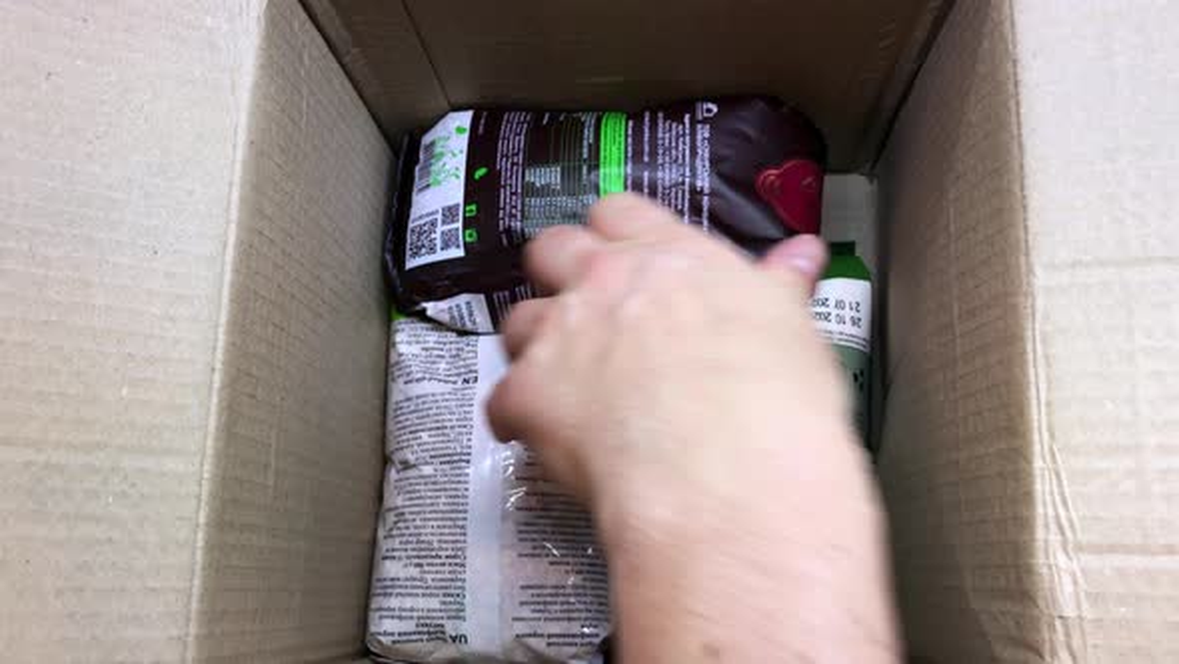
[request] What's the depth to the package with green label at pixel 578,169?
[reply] 0.549 meters, roughly.
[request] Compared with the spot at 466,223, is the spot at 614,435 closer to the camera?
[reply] yes
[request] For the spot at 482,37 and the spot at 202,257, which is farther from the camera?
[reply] The spot at 482,37 lies farther out.
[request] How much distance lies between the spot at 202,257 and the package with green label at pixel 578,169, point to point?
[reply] roughly 0.170 meters
